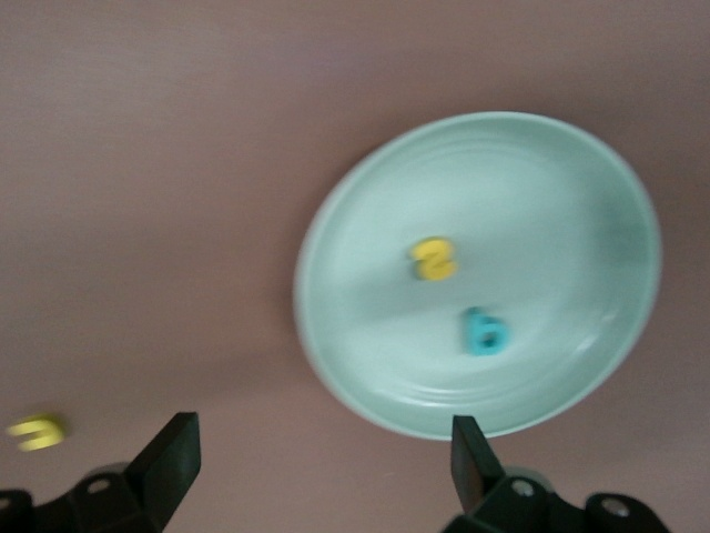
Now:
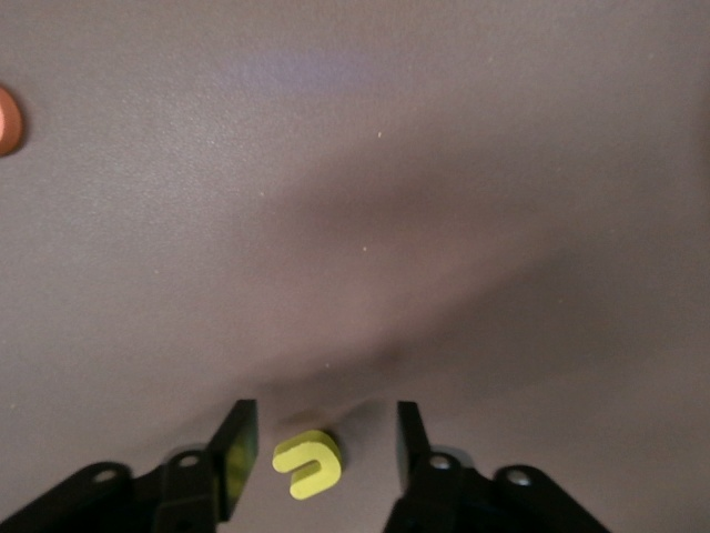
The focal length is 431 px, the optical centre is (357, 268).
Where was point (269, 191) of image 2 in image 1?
[6, 284]
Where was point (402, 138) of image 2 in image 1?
[85, 269]
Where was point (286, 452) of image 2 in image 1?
[22, 423]
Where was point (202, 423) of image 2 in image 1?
out of view
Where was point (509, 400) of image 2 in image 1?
[161, 414]
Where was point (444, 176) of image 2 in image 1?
[112, 293]
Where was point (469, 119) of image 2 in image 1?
[125, 266]
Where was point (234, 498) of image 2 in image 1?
on the gripper
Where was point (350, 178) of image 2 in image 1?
[55, 285]
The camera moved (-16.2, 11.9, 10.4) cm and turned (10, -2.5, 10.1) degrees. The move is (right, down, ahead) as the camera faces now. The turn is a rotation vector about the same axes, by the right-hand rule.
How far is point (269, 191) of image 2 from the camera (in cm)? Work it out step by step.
In image 1: (6, 284)
Lens distortion: small
With the camera's turn undone = (6, 284) rotated by (-10, 2.5, -10.1) degrees = (40, 419)
Disparity in x = 40 - 269 = -229 px
Pixels from centre = 40 - 357 = -317 px
Depth = (focal length * move right - pixels from centre * move ahead) / disparity = (431 * (-16.2) - (-317) * 10.4) / (-229) = (-6982.2 - (-3296.8)) / (-229) = -3685.4 / (-229) = 16.1 cm
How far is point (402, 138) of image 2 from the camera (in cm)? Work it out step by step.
In image 1: (85, 269)
Lens distortion: small
With the camera's turn undone = (85, 269) rotated by (-10, 2.5, -10.1) degrees = (115, 390)
Disparity in x = 115 - 402 = -287 px
Pixels from centre = 115 - 357 = -242 px
Depth = (focal length * move right - pixels from centre * move ahead) / disparity = (431 * (-16.2) - (-242) * 10.4) / (-287) = (-6982.2 - (-2516.8)) / (-287) = -4465.4 / (-287) = 15.6 cm
